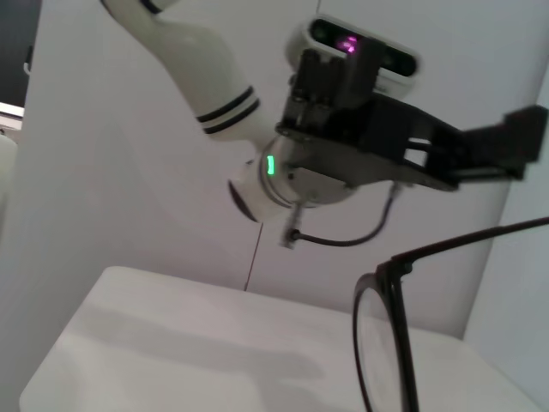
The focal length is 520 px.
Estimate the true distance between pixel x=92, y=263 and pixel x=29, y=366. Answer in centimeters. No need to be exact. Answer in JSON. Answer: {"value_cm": 20}
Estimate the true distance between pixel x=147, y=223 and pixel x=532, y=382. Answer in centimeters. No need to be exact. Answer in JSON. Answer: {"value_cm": 58}
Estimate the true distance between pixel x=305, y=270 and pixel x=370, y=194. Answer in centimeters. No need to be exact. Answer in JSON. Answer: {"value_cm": 16}
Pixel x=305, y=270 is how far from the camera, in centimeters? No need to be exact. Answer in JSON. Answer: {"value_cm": 83}
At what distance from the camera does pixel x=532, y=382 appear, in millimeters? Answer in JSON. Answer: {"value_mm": 663}
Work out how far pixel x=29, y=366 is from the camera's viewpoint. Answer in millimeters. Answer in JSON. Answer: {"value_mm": 826}
